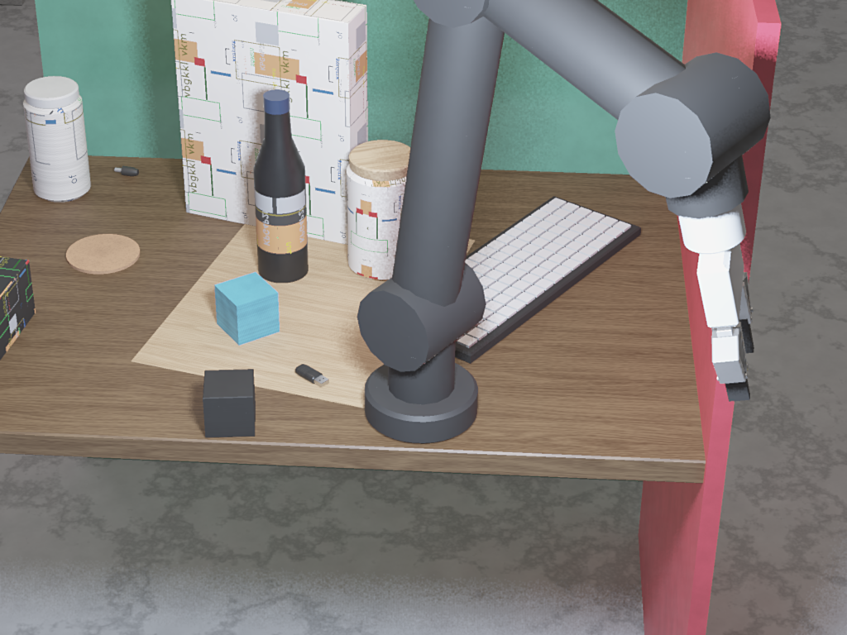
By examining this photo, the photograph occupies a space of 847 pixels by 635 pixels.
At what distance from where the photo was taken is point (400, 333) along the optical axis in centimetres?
183.5

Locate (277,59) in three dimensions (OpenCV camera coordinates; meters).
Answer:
(-0.170, -0.302, 2.134)

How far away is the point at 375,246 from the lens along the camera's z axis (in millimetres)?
2135

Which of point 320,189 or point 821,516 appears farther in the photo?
point 821,516

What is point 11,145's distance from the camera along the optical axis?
3772 mm

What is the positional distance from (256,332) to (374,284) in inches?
7.00

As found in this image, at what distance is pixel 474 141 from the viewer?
1.717m

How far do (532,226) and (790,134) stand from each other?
1.740m

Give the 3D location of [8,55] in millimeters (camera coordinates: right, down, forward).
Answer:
(-939, -593, 4140)

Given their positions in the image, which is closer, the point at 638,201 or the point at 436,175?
the point at 436,175

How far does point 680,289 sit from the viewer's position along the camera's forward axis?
215.6 cm

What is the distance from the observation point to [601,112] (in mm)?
2506

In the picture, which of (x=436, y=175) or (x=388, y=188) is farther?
(x=388, y=188)

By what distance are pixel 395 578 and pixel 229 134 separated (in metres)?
0.767

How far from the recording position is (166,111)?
8.348 ft

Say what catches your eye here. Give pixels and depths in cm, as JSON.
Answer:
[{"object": "plug", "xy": [311, 374], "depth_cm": 198.5}, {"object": "keyboard", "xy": [538, 266], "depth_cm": 216.4}]

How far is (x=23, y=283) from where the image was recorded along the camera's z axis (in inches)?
80.96

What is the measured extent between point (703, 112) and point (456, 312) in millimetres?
458
